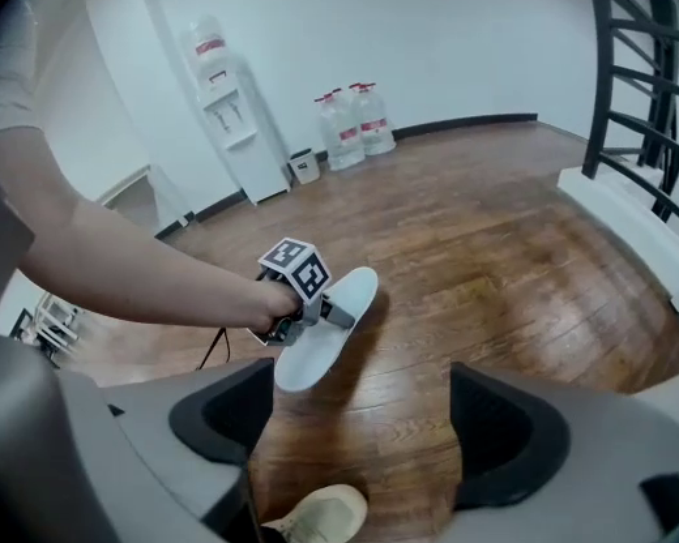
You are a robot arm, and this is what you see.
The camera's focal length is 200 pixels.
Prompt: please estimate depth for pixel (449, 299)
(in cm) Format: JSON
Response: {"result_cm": 46.5}

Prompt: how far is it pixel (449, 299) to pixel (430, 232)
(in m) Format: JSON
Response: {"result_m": 0.284}

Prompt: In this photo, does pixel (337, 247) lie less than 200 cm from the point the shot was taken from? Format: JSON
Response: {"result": true}

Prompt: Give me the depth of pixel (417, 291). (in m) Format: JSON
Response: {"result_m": 0.517}

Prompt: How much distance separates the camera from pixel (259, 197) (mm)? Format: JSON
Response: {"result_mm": 1383}

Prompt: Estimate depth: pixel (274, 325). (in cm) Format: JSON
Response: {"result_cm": 30.4}

